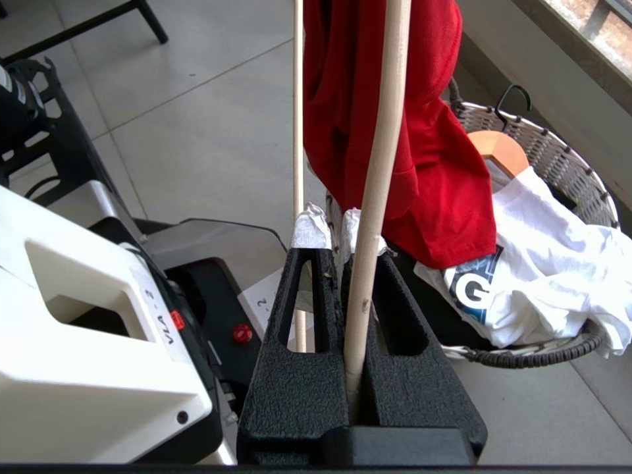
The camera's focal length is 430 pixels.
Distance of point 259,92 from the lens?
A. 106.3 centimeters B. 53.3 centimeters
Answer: A. 106.3 centimeters
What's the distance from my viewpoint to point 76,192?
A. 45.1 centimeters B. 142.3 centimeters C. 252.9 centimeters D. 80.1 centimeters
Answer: A. 45.1 centimeters
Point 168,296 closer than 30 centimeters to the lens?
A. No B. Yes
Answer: A. No
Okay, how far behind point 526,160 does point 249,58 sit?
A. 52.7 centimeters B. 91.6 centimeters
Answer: A. 52.7 centimeters
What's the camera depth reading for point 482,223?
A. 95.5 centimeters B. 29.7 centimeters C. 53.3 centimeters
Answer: C. 53.3 centimeters
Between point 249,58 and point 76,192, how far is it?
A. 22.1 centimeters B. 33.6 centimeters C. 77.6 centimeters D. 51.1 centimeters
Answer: C. 77.6 centimeters
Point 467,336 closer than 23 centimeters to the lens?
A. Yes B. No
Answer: B. No
